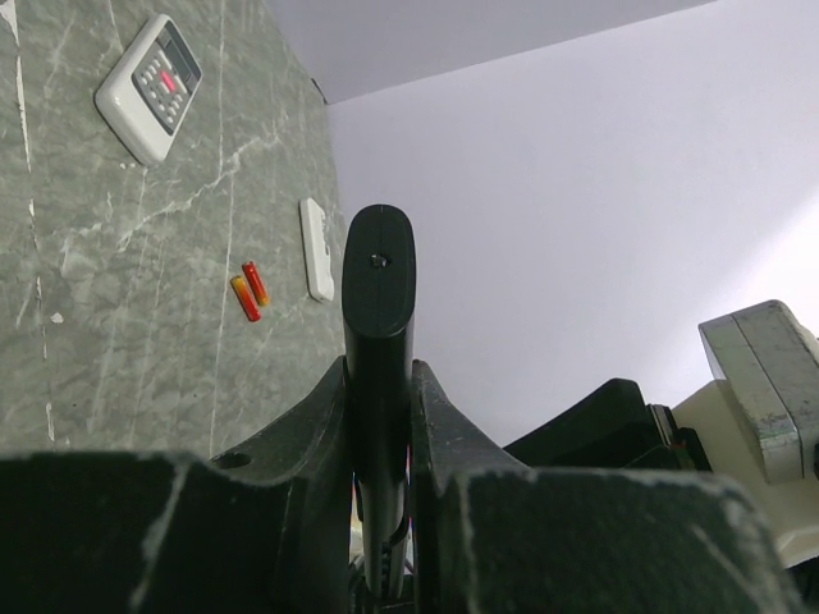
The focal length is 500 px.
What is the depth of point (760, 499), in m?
0.153
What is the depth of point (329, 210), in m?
0.783
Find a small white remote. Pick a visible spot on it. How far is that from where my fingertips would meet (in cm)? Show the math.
Where the fingertips would meet: at (387, 369), depth ≈ 14.9 cm
Small white remote: at (143, 99), depth ≈ 33.0 cm
Forward = object depth − fingertip depth = 33.0 − 14.9 = 18.1 cm
Right of the fingertips ≈ -17.0 cm
Down from the fingertips ≈ -15.8 cm
Total distance = √(forward² + right² + down²) = √(18.1² + (-17.0)² + (-15.8)²) = 29.4 cm
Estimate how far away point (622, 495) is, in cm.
3.3
